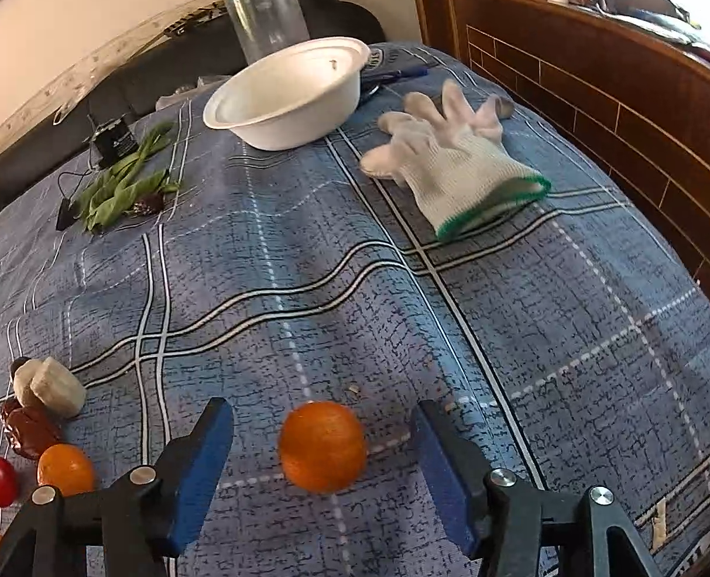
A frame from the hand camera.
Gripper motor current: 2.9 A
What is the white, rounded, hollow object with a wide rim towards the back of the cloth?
It is a white bowl.
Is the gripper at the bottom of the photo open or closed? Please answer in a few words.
The gripper is open.
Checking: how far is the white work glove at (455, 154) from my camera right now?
7.5in
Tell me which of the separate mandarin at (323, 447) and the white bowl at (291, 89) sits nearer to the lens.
the separate mandarin
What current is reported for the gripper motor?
The reported gripper motor current is 2.9 A.
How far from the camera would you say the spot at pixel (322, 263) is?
7.2in
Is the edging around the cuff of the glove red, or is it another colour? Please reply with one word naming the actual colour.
Green
